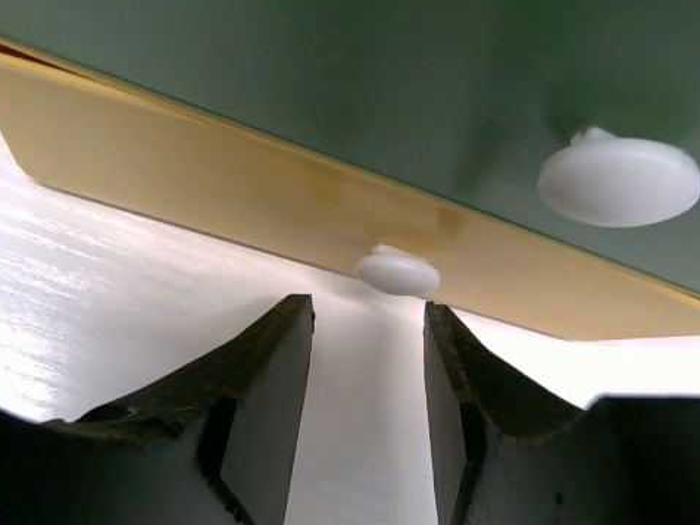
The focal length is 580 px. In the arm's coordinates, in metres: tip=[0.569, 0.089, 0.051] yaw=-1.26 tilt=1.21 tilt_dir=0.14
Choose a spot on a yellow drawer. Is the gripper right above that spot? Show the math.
Yellow drawer: at (111, 143)
Where the gripper would land: (363, 315)
Offset right in the picture ≈ -0.063 m
Offset up in the picture ≈ 0.022 m
Picture right, in the arm's axes = (cos(yaw), sin(yaw)) = (cos(-1.26), sin(-1.26)) = (0.306, -0.952)
Picture up, in the arm's axes = (-sin(yaw), cos(yaw)) = (0.952, 0.306)
Move = offset right × picture right + offset up × picture up = -0.063 × (0.306, -0.952) + 0.022 × (0.952, 0.306) = (0.002, 0.067) m
New position = tip + move = (0.569, 0.089) + (0.002, 0.067) = (0.571, 0.156) m
Length of the move = √(0.002² + 0.067²) = 0.067 m
Lined up (within 0.02 m)? 0.067 ≥ 0.02, so no
